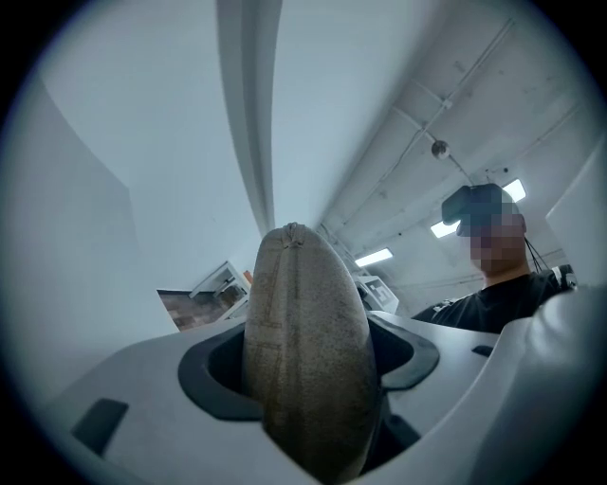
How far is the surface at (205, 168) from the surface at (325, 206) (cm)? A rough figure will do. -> 245 centimeters
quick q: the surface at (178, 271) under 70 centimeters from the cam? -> no
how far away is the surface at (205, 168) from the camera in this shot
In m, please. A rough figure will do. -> 0.65 meters
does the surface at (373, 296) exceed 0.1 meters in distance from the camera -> yes
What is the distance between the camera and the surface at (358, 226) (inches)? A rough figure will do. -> 134 inches
